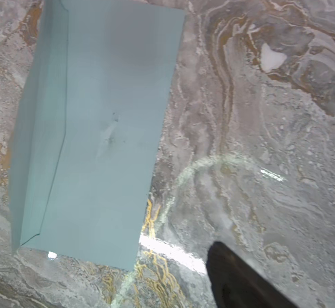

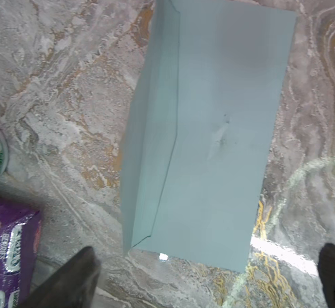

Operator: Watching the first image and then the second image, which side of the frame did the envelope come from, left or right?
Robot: Left.
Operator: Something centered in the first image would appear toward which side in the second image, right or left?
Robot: Right.
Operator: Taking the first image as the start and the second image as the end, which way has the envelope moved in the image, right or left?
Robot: Right.
